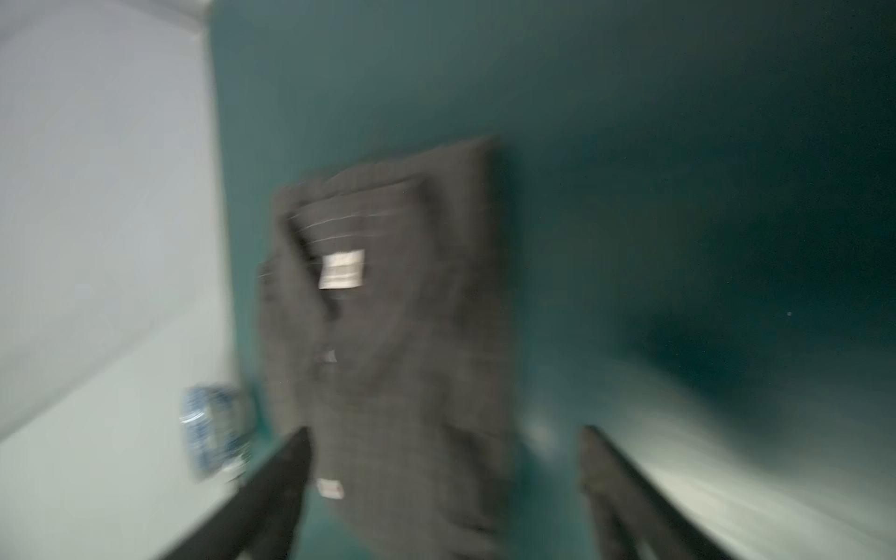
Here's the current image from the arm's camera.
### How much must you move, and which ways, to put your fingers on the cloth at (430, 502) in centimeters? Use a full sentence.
The displacement from the fingertips to the cloth at (430, 502) in the end-effector frame is 0.7 cm to the left, 12.1 cm down and 5.4 cm forward.

